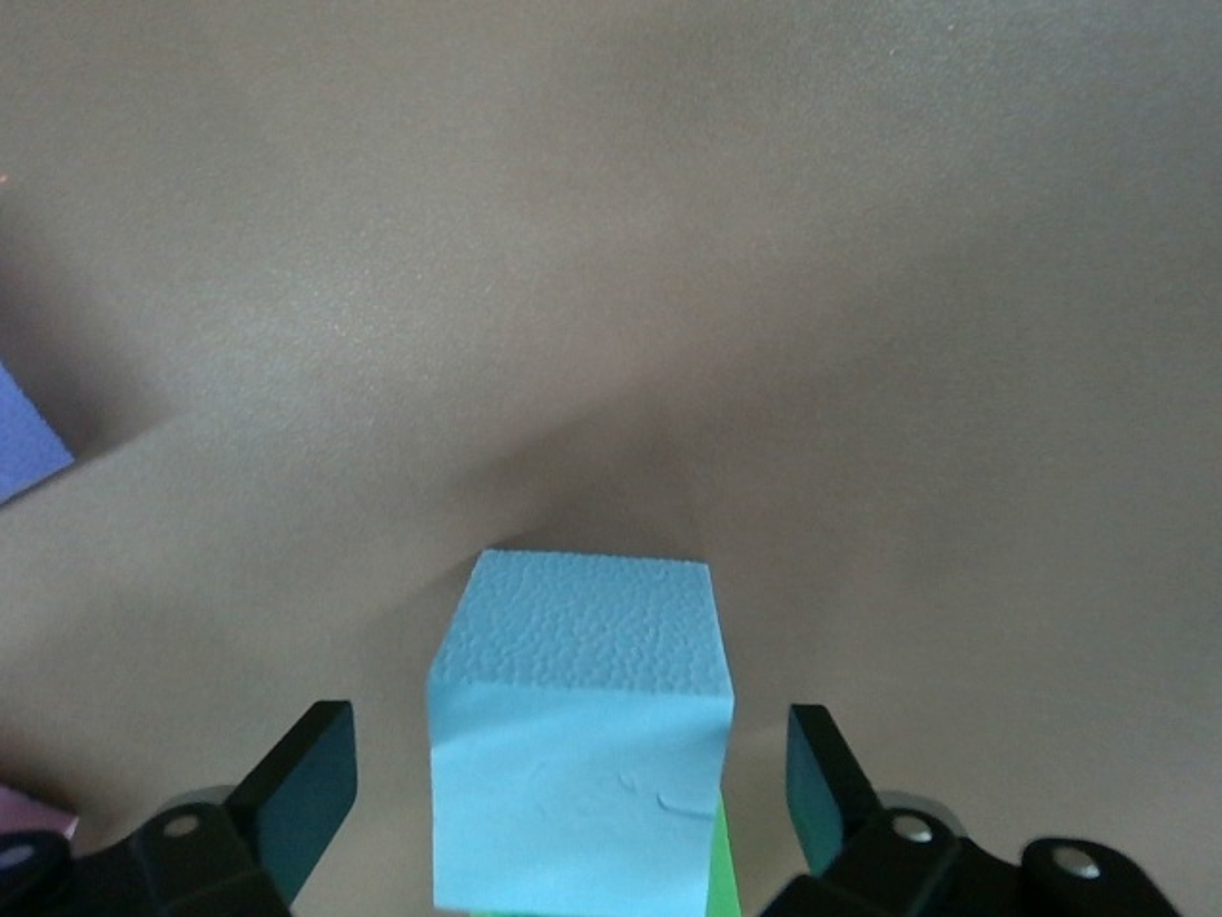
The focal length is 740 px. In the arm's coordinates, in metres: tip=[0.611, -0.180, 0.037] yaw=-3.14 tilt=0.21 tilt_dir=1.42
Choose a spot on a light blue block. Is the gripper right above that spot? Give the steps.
Light blue block: pixel (583, 755)
Going straight down, the gripper lands at: (570, 746)
Gap right in the picture ≈ 0.005 m
Gap up in the picture ≈ 0.009 m
Picture right, in the arm's axes = (cos(yaw), sin(yaw)) = (cos(-3.14), sin(-3.14)) = (-1.000, -0.002)
Picture up, in the arm's axes = (-sin(yaw), cos(yaw)) = (0.002, -1.000)
Move = gap right × picture right + gap up × picture up = 0.005 × (-1.000, -0.002) + 0.009 × (0.002, -1.000) = (-0.005, -0.009) m
New position = tip + move = (0.611, -0.180) + (-0.005, -0.009) = (0.606, -0.189) m
Distance to move = √((-0.005)² + (-0.009)²) = 0.010 m
Lined up (within 0.02 m)? 0.010 < 0.02, so yes
